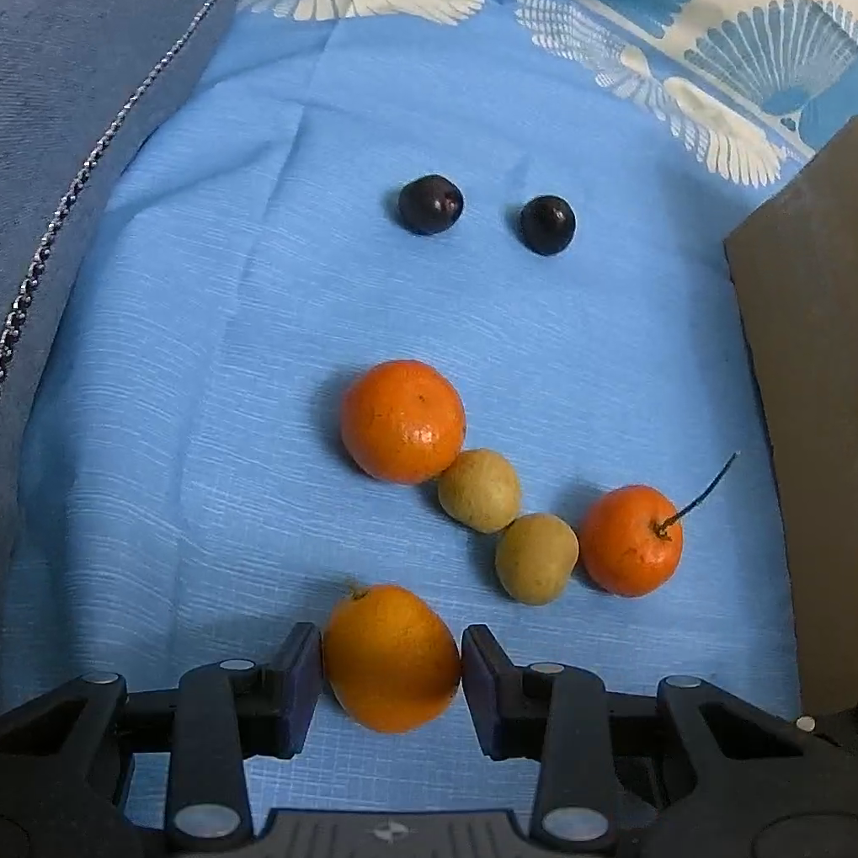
[request] Please determine how far apart the mandarin at (401, 413) and the blue sheet at (194, 504) are. A rough figure will do.
[reply] 65mm.
[request] How far should the jaws open to grab the mandarin at (401, 413)? A rough figure will do.
[reply] 38mm.
[request] depth from camera for the blue sheet
A rough figure will do.
[reply] 173mm.
